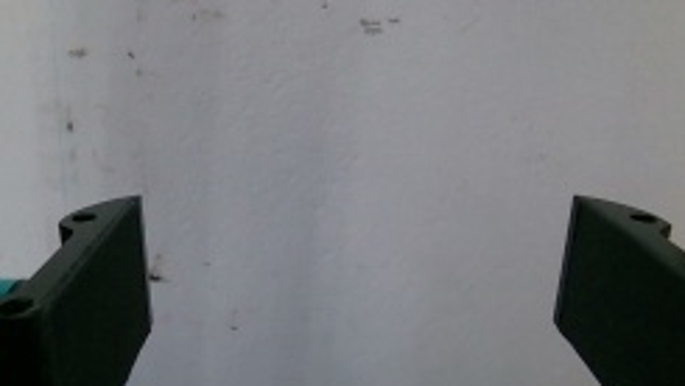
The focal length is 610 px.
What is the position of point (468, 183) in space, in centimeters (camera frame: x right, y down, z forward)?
(5.4, -0.4, 26.6)

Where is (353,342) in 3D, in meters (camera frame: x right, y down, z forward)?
(0.005, 0.068, 0.275)

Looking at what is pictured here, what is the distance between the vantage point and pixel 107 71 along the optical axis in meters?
0.258

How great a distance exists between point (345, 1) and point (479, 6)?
55mm

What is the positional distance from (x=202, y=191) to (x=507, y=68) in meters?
0.140

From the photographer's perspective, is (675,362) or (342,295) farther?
(342,295)

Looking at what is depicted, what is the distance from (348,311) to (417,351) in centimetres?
3.7

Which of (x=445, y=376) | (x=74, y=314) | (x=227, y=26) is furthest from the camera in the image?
(x=445, y=376)

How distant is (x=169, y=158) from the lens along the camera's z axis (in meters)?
0.263

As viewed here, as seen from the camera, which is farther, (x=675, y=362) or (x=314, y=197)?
(x=314, y=197)

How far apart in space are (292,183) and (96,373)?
18.5 centimetres

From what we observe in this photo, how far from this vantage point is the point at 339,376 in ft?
0.908

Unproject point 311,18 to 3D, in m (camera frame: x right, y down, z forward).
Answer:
(-0.013, -0.073, 0.257)

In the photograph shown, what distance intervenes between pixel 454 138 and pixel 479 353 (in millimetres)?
98

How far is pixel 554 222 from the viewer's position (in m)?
0.269

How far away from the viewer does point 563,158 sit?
0.265 metres

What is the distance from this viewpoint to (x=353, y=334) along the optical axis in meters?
0.274

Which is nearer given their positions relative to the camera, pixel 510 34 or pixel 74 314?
pixel 74 314

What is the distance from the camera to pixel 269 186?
26.5 cm

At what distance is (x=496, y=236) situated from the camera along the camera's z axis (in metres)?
0.269

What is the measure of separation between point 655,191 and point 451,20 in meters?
0.113

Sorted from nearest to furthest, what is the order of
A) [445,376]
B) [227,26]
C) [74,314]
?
1. [74,314]
2. [227,26]
3. [445,376]

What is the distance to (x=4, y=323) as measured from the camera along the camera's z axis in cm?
6.8
